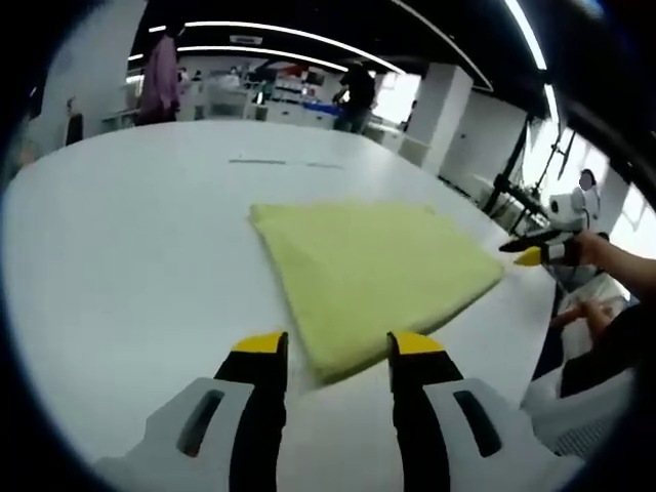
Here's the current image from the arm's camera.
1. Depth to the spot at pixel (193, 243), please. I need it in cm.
Estimated at 19.5 centimetres.
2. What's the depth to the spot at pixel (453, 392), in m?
Maybe 0.053 metres.
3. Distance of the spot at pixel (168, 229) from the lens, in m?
I'd say 0.198 metres.
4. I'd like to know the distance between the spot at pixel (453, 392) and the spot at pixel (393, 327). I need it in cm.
Straight line: 13.1 centimetres.
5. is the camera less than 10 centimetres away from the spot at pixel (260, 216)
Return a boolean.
false
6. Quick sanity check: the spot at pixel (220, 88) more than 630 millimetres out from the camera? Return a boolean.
true
